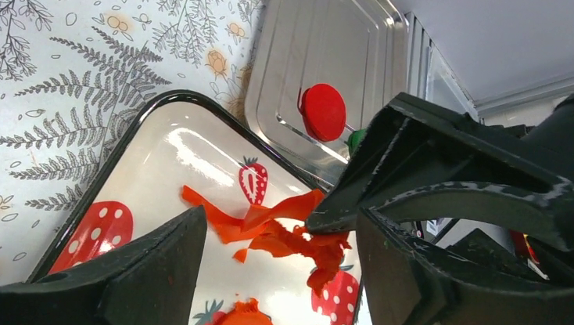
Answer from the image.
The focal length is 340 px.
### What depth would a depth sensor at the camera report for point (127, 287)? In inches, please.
2.9 in.

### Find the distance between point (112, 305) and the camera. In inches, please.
2.6 in.

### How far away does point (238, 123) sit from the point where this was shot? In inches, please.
10.9 in.

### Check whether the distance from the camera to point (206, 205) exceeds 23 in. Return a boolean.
False

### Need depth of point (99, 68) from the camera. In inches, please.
8.9 in.

